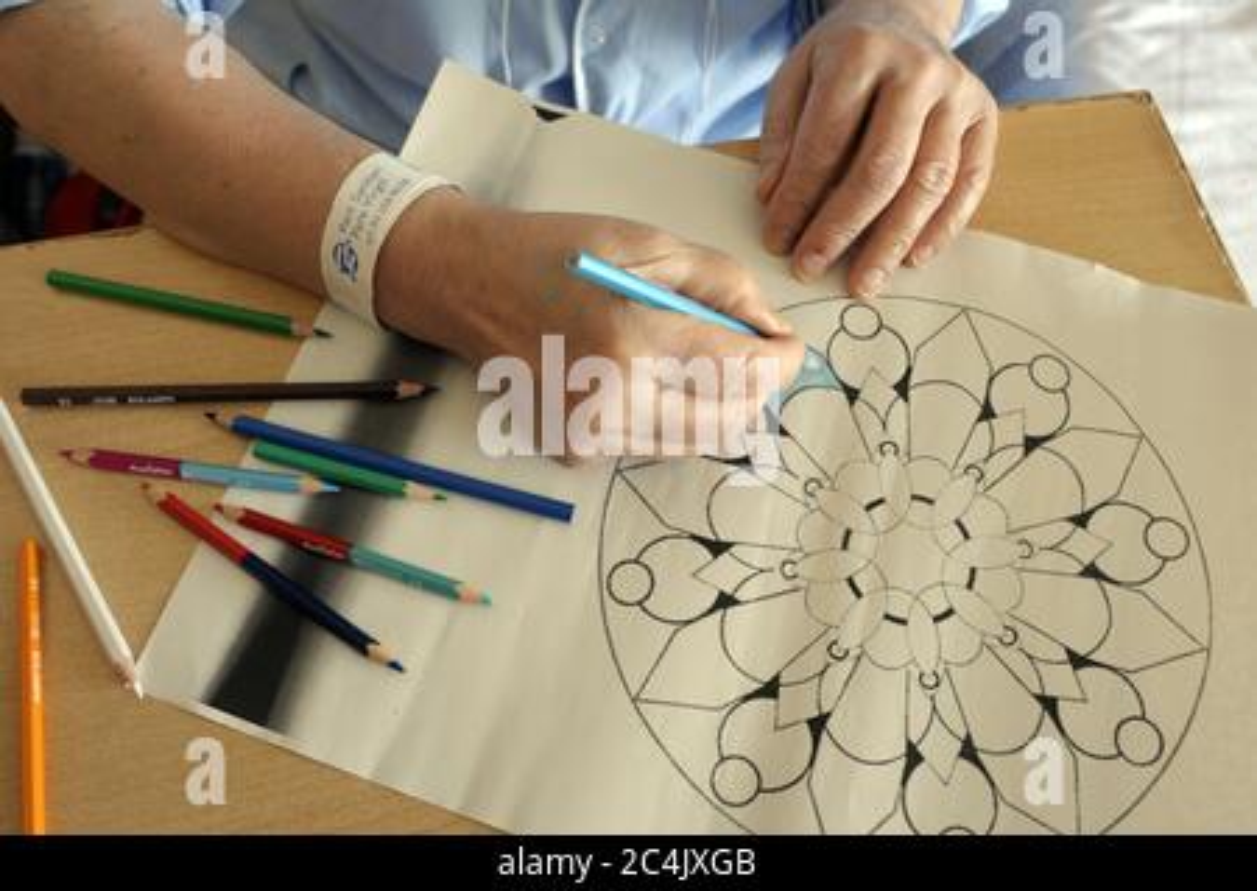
Q1. Can you estimate how long the blue colored pencil at pixel column 398, row 467 is?
A. 15.5 centimeters
B. 9.9 centimeters
C. 24.3 centimeters
D. 38.2 centimeters
A1. A

Q2. Can you estimate how long the red colored pencil at pixel column 272, row 576 is?
A. 12.3 centimeters
B. 5.6 centimeters
C. 8.3 centimeters
A2. A

Q3. Can you estimate how long the scattered colored pencil at pixel column 222, row 392 is?
A. 7.9 centimeters
B. 37.0 centimeters
C. 17.1 centimeters
A3. C

Q4. Can you estimate how long the green colored pencil at pixel column 182, row 305 is?
A. 55.1 centimeters
B. 26.0 centimeters
C. 12.2 centimeters
A4. C

